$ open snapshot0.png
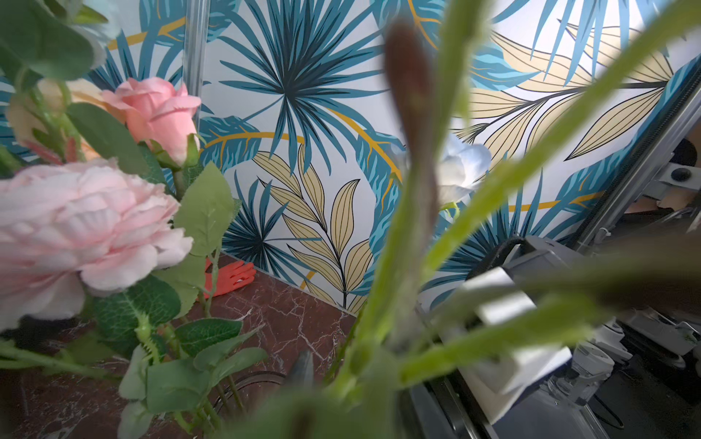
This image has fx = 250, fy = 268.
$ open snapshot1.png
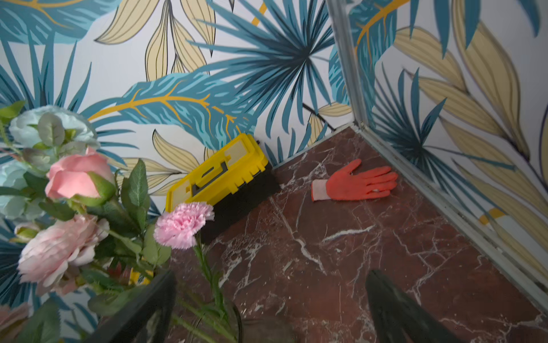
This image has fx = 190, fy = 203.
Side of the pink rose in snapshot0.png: left.
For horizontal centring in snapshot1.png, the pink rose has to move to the right.
